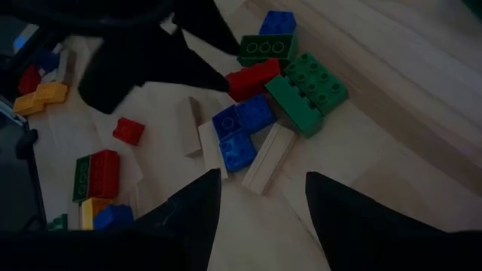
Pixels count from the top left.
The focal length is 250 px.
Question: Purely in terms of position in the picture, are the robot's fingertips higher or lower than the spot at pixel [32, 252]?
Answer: Higher.

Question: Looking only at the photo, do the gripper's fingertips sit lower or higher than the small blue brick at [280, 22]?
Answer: Lower.

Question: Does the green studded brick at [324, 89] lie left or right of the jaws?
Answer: right

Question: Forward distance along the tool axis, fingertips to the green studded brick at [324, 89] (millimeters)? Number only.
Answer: 143

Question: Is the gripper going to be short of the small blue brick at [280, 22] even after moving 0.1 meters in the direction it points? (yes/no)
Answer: Yes.

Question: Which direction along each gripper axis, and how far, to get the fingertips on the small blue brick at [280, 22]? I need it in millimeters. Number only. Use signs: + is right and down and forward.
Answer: (31, -81, 214)

